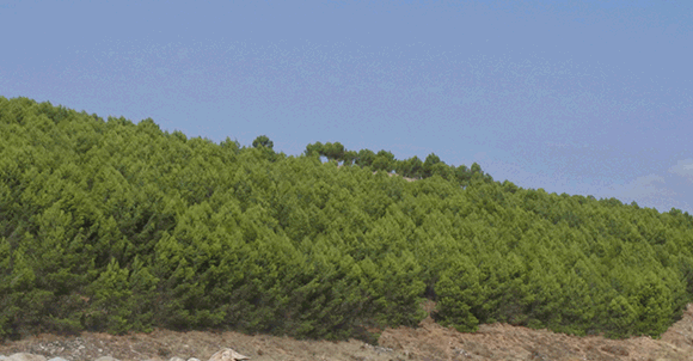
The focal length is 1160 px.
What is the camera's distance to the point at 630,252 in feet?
224

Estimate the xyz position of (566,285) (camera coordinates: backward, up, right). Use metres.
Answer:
(-56.44, -5.14, 10.83)

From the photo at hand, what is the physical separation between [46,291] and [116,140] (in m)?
18.9

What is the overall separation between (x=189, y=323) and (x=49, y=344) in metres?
6.79

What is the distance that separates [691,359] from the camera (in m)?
54.8

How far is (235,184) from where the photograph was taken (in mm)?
55492

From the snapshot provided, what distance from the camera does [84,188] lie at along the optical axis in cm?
4316

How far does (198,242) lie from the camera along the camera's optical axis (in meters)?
43.5

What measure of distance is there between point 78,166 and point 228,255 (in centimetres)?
737

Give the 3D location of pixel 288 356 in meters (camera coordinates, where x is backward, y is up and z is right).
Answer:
(-43.77, -6.69, -2.19)

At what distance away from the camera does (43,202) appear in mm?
40995

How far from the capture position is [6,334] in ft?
123

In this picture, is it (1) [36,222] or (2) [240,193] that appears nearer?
(1) [36,222]

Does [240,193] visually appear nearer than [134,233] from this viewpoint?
No

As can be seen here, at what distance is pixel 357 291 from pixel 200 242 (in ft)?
26.5

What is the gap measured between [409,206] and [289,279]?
78.3ft

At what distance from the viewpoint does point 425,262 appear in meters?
54.1

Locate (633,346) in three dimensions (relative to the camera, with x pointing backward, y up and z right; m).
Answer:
(-55.74, -8.06, 14.01)

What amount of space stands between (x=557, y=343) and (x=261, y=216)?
1512cm

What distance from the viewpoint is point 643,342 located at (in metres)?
56.5
